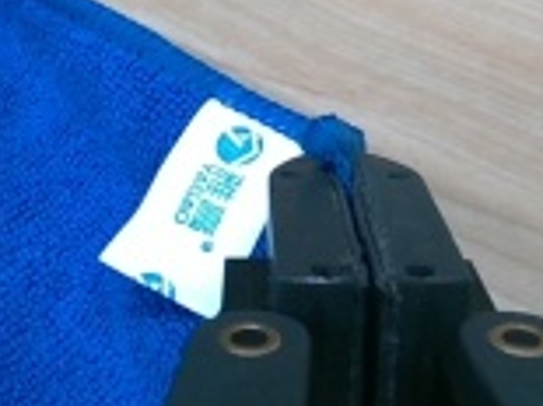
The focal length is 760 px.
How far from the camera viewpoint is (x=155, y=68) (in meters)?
0.176

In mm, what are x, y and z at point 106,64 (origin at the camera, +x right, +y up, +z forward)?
(-39, 33, 179)

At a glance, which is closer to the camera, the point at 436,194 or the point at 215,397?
the point at 215,397

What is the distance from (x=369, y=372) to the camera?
0.273 ft

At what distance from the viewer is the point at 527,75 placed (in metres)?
0.173

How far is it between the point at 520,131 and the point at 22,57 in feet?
0.389

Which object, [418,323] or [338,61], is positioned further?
[338,61]

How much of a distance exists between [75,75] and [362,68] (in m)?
0.068

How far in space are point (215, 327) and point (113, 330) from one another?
2.92 inches

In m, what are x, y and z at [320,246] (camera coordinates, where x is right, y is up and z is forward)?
(0.006, -0.005, 0.086)

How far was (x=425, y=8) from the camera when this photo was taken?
0.617 ft

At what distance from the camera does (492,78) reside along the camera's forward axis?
17.4cm

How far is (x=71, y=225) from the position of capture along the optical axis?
16.2 cm

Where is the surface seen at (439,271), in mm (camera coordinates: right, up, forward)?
(17, -7, 79)

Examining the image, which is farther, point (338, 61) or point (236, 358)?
point (338, 61)

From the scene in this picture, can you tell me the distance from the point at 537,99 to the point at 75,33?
11.0 centimetres

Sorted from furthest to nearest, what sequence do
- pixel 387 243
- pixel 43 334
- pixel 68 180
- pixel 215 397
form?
pixel 68 180 → pixel 43 334 → pixel 387 243 → pixel 215 397

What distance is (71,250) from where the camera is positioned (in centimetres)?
15.9

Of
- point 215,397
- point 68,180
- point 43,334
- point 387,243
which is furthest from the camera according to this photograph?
point 68,180

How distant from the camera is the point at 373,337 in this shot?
0.083m

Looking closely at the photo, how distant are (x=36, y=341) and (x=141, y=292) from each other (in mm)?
21

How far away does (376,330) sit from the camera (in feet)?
0.267
